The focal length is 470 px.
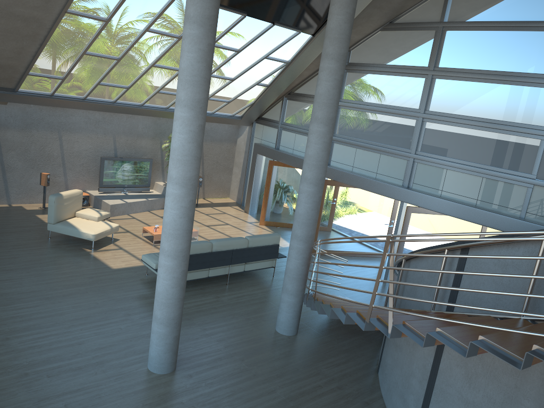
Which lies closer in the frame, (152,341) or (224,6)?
(152,341)

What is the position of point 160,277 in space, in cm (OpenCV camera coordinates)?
(-141, 93, 595)

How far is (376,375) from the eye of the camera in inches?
274

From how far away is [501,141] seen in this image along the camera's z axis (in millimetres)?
8977

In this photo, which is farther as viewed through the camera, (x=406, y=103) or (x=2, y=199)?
(x=2, y=199)

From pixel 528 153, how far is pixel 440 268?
473 centimetres

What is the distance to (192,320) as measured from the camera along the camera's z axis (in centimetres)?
775

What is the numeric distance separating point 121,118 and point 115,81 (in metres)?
2.75

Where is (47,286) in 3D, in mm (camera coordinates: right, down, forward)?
(-3884, 1420, 8152)

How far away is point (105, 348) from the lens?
6.59m

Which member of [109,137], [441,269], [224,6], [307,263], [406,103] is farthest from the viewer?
[109,137]

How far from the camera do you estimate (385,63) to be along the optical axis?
10.8 meters

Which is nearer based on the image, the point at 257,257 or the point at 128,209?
the point at 257,257

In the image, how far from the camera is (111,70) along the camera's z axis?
1056 centimetres

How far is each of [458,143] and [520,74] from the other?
5.50 feet

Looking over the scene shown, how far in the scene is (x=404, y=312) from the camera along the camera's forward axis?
363cm

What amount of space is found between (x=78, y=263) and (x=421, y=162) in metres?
7.38

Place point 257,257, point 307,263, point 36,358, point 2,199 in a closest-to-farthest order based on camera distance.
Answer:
point 36,358
point 307,263
point 257,257
point 2,199

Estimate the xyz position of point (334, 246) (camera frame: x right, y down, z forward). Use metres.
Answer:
(1.64, 1.10, 12.28)

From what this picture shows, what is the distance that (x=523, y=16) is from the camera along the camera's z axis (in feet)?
28.3

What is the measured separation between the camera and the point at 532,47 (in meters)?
8.52

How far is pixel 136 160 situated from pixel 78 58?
451 cm

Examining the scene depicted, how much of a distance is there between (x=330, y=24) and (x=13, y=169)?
30.9ft
